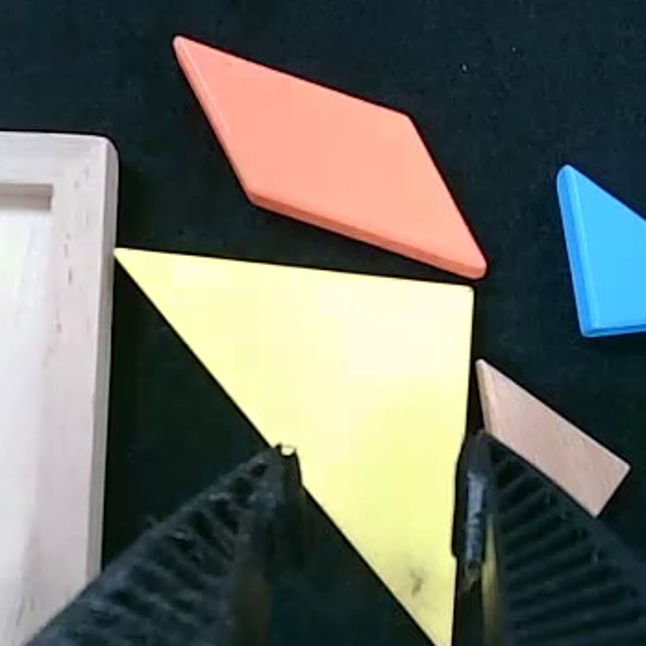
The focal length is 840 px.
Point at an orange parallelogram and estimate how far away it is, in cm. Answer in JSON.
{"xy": [328, 156], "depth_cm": 16.7}
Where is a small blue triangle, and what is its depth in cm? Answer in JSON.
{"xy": [637, 271], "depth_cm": 16.4}
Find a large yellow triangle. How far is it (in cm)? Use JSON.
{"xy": [345, 384], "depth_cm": 15.9}
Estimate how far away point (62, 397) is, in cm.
15.5
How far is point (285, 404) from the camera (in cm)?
15.9
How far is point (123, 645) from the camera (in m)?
0.091
